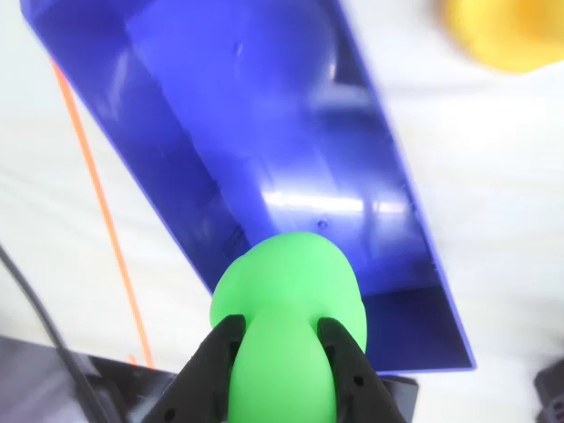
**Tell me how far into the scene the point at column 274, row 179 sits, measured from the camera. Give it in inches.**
The depth is 9.0 inches.

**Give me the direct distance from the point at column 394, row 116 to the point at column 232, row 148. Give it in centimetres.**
10.6 centimetres

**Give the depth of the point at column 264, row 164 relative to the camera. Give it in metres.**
It's about 0.226 metres away.

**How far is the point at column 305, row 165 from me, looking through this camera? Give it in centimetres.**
Close to 22.1 centimetres.

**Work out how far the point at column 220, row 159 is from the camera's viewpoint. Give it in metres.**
I'd say 0.230 metres.

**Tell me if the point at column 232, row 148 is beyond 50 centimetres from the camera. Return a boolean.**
false

